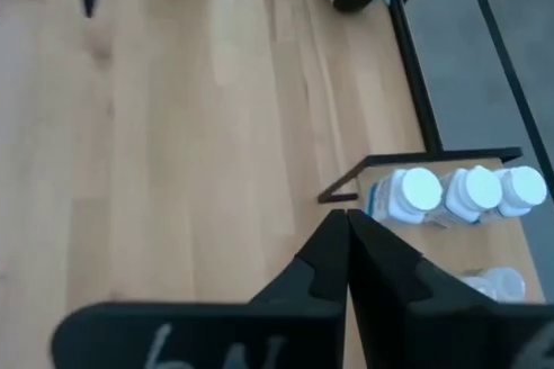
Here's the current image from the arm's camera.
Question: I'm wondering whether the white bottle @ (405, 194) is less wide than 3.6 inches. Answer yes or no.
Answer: Yes.

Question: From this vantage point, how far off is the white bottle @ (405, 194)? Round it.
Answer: 13 inches.

